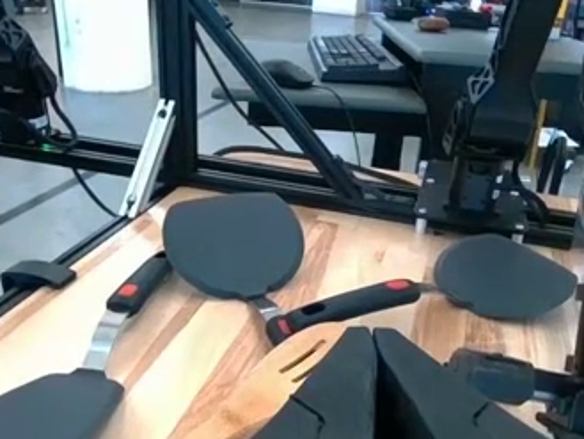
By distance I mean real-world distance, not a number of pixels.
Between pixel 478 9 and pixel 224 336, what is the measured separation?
3.759 ft

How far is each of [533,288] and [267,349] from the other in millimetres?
250

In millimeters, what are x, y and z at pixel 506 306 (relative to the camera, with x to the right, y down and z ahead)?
(190, 77, 497)

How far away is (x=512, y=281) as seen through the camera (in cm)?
52.3

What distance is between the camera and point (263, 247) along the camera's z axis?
53.2cm

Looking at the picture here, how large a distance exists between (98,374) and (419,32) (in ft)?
3.313

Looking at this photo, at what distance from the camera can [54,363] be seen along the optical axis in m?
0.416

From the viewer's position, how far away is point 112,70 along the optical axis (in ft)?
13.084

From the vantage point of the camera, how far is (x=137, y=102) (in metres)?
3.919

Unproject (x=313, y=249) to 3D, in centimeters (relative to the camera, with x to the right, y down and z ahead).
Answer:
(2.3, 3.2, 60.0)

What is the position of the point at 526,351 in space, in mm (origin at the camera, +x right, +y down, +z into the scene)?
(190, 106, 453)

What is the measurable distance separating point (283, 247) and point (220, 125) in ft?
1.314

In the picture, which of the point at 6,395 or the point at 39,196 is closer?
the point at 6,395

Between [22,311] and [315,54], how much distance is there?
0.849 meters

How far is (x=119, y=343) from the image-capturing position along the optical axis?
0.441 meters

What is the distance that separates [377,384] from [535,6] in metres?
0.526

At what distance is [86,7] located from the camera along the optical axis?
382.3cm

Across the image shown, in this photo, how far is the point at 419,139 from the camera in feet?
3.252

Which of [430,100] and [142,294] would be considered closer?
[142,294]

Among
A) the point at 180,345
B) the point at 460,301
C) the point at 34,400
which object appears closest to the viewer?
the point at 34,400

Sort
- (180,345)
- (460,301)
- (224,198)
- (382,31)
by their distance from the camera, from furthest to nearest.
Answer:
(382,31)
(224,198)
(460,301)
(180,345)

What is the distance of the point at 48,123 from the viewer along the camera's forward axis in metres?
0.819

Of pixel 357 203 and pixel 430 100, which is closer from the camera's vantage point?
pixel 357 203
